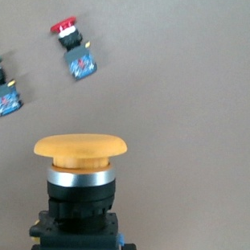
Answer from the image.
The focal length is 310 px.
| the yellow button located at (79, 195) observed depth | 12.3 centimeters |
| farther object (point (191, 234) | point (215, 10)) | Point (191, 234) |
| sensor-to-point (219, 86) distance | 47.5 centimeters |
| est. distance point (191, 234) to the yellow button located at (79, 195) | 46.0 centimeters |
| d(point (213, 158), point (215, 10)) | 21.8 centimeters |
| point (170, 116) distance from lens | 48.0 centimeters |
